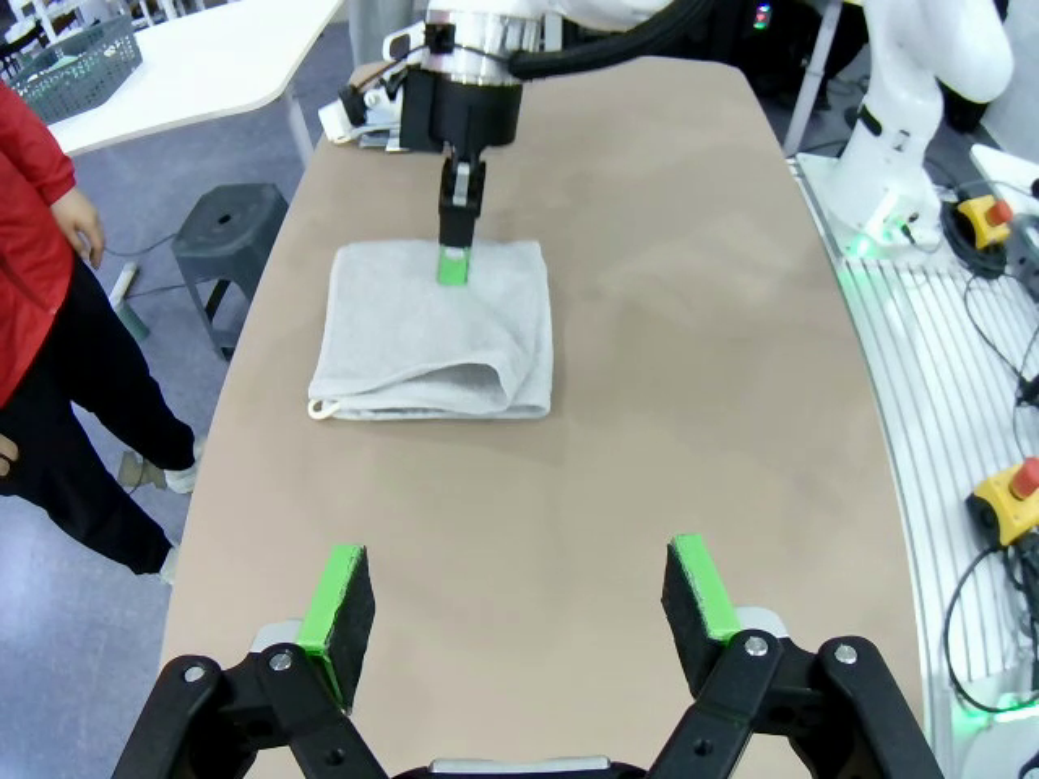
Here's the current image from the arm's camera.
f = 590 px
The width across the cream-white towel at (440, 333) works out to 20 cm.
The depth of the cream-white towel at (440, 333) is 49 cm.
